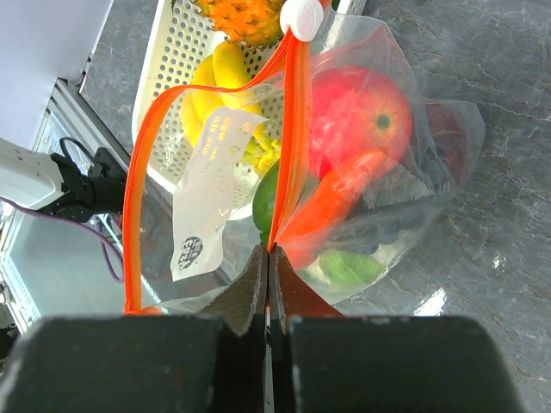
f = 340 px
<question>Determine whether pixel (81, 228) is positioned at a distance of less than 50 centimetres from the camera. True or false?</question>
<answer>False.</answer>
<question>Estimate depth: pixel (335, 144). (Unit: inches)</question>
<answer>7.9</answer>
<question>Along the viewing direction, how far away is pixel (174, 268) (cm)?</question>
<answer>24.3</answer>
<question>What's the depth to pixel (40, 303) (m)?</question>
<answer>0.775</answer>
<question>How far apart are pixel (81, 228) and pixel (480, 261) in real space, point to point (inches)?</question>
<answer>26.8</answer>
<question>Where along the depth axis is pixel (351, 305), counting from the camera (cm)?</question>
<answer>38.7</answer>
